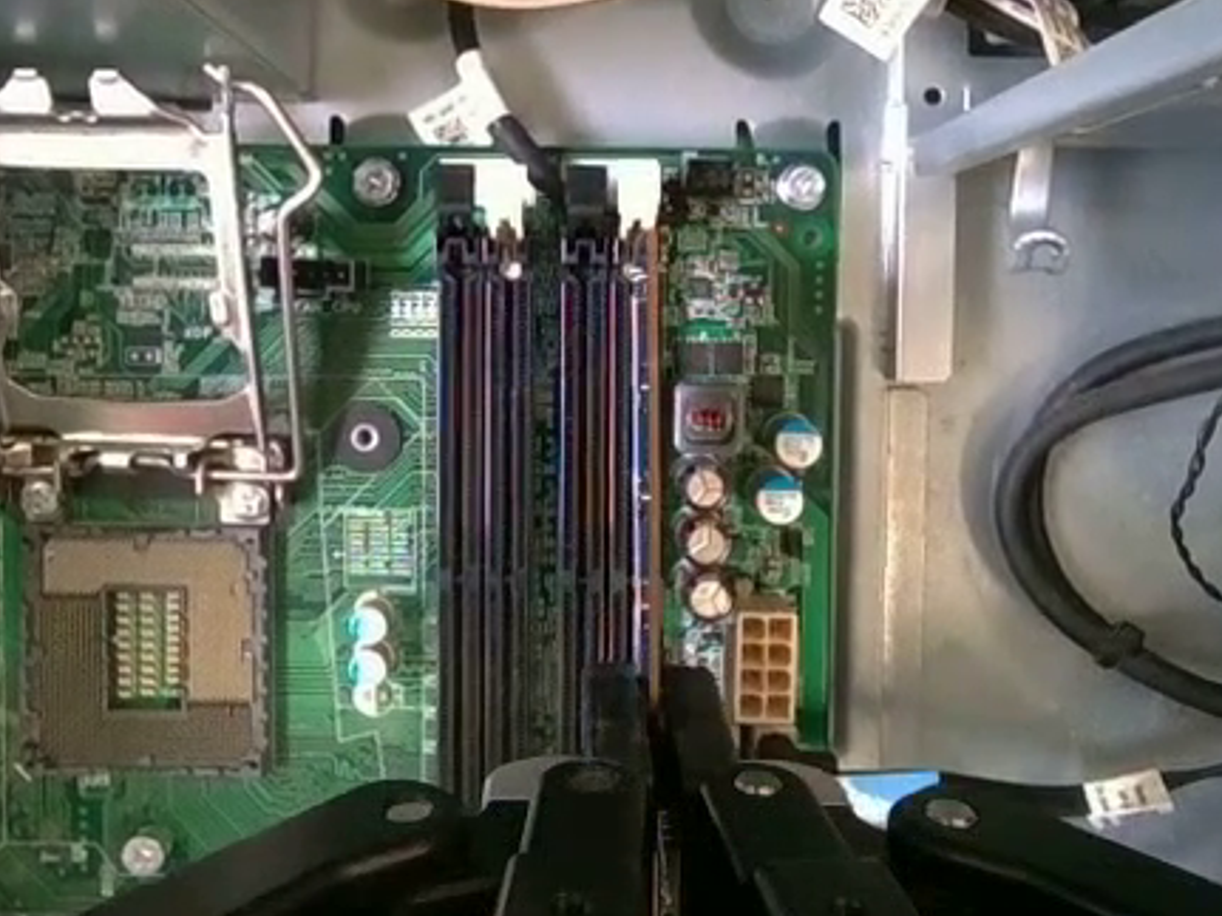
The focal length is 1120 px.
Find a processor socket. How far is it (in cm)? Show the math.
Location: (157, 642)
Edge pixels: (29, 650), (262, 650)
Apparent size = 262 - 29 = 233 px
True size ≈ 4.0 cm
Depth = focal length * true size / apparent size = 1120 * 4.0 / 233 = 19.2 cm
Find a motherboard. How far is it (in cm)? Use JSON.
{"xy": [120, 483], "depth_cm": 18.9}
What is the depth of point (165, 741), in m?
0.192
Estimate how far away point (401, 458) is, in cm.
19.1
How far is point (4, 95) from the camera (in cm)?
16.2
